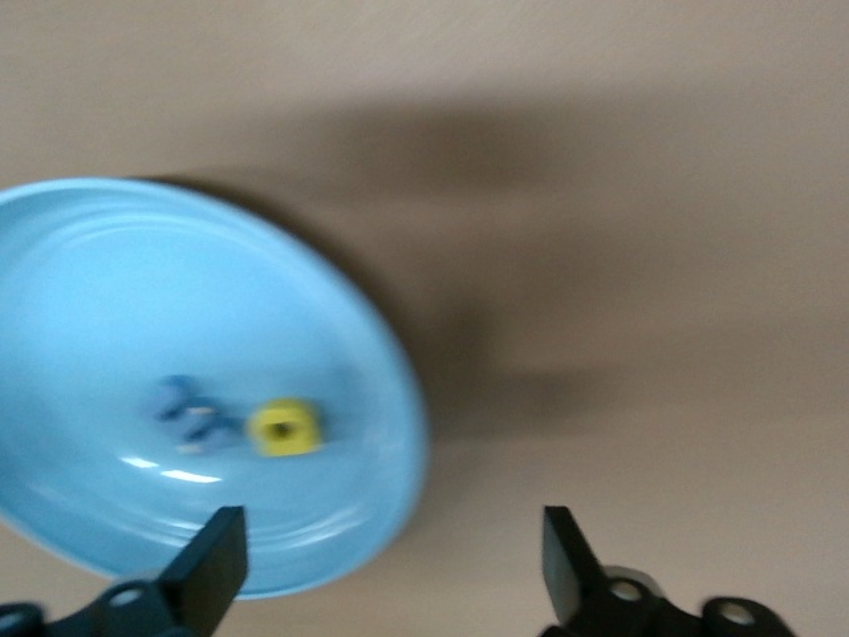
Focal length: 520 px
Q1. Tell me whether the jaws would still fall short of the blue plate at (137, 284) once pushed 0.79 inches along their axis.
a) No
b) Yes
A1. b)

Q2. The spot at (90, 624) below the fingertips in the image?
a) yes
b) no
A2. a)

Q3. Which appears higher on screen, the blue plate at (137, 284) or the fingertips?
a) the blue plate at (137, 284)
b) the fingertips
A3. a)

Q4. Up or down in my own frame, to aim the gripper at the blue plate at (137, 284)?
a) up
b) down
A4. a)

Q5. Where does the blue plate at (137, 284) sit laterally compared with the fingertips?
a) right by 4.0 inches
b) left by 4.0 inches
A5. b)

